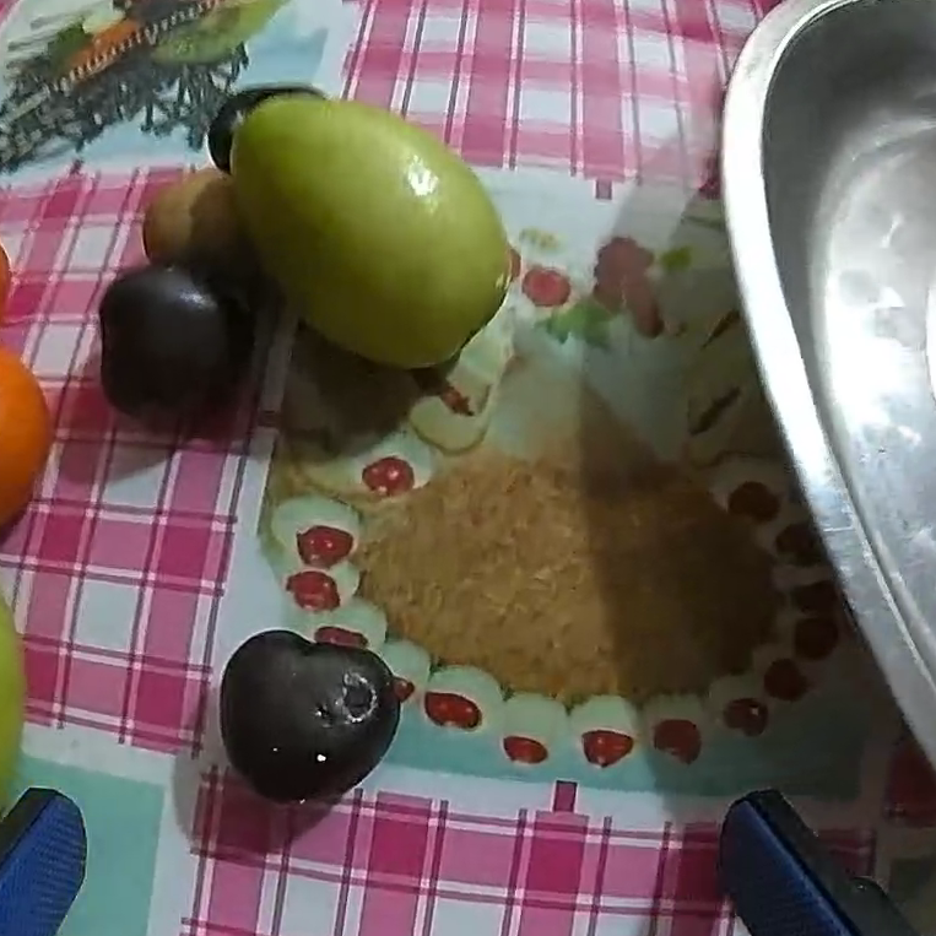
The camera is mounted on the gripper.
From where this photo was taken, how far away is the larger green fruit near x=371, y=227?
The larger green fruit near x=371, y=227 has a depth from the camera of 0.102 m.
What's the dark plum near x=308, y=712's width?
The dark plum near x=308, y=712 is approximately 0.026 m in width.
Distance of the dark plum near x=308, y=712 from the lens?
As far as I can tell, the dark plum near x=308, y=712 is 0.105 m from the camera.
